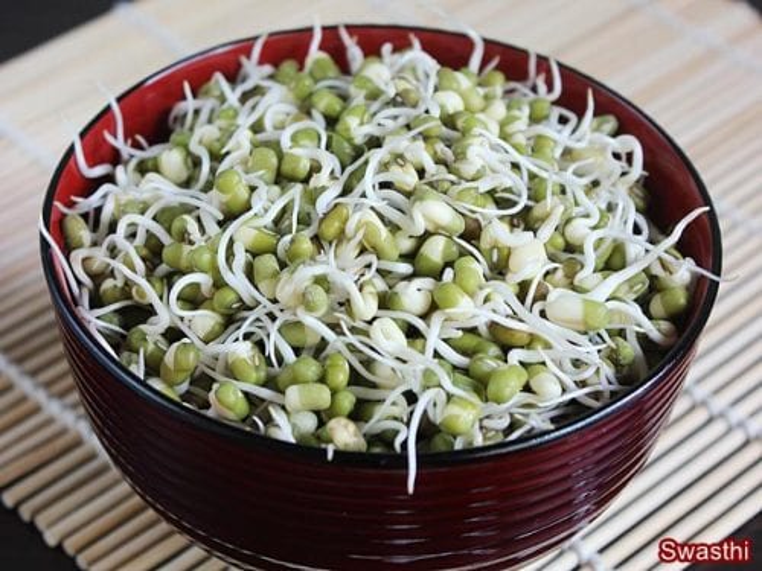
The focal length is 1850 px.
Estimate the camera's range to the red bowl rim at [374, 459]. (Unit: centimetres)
approx. 31.9 centimetres
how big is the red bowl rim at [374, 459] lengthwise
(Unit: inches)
approx. 4.5 inches
